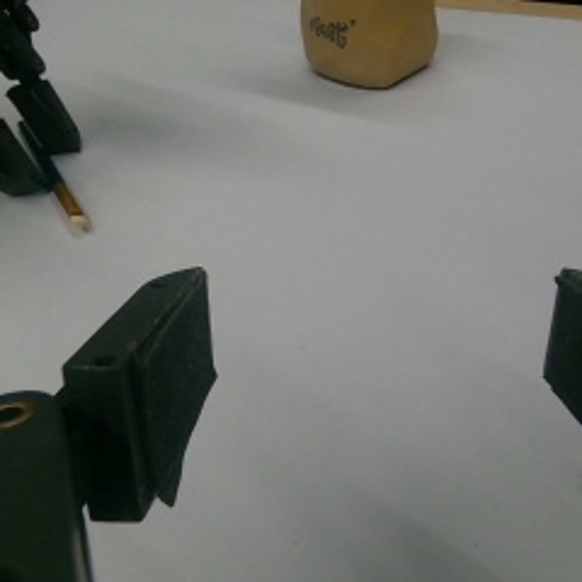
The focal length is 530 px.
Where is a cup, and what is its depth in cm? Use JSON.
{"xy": [367, 40], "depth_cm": 29.2}
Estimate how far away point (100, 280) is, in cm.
21.9
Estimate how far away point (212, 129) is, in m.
0.30
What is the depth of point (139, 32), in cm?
44.8
